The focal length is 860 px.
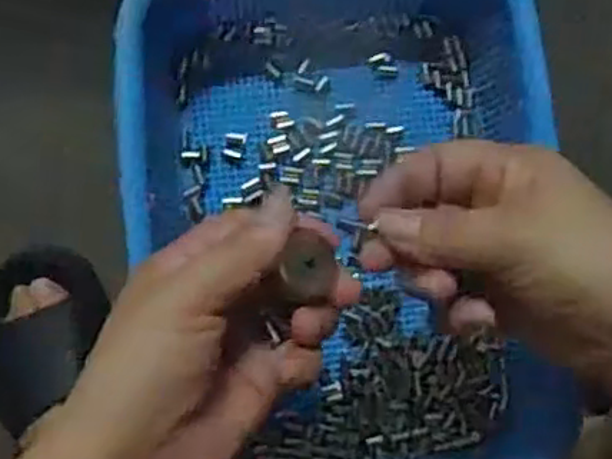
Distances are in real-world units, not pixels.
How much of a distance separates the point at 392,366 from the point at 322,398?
0.04 m

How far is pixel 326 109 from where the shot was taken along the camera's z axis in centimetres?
48.0

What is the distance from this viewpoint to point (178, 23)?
47.8 centimetres

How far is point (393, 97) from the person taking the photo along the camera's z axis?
0.48 m

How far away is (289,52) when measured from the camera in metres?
0.48

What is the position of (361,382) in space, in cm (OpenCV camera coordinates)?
(3.0, 8.4, 47.2)

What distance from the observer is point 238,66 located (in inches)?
18.96

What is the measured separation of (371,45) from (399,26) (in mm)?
19

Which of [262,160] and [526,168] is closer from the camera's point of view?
[526,168]

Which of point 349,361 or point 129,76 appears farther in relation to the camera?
point 349,361

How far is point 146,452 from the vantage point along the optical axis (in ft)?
1.01

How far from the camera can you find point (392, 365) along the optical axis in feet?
1.55

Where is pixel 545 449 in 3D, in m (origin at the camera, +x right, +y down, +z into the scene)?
(0.125, 0.115, 0.443)

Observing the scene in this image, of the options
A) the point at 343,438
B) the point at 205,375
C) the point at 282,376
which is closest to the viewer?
the point at 205,375

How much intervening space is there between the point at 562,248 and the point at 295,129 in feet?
0.68

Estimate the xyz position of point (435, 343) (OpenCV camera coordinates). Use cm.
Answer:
(7.2, 6.3, 47.2)

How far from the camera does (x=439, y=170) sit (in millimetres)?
352

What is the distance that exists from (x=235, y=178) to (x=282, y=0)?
0.10 meters

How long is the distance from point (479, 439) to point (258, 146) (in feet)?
0.66

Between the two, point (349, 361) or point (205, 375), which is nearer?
point (205, 375)

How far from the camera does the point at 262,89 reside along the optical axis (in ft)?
1.58

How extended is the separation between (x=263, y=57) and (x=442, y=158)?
16.9cm

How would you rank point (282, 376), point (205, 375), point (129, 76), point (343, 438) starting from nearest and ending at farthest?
1. point (205, 375)
2. point (282, 376)
3. point (129, 76)
4. point (343, 438)
